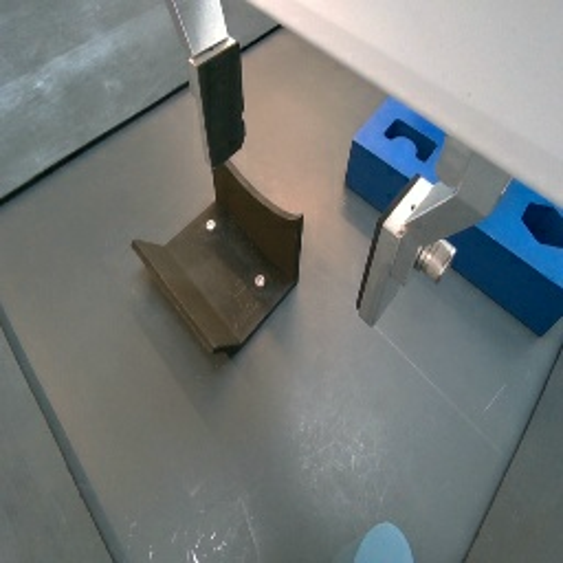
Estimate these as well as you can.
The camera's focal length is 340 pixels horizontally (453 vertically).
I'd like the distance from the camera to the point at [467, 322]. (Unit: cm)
32.8 cm
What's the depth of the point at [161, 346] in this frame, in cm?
31.5 cm
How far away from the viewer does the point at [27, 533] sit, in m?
0.217 m
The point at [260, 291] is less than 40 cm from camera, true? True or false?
true
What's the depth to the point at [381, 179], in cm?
36.4 cm
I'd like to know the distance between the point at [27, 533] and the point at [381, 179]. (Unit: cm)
36.9 cm
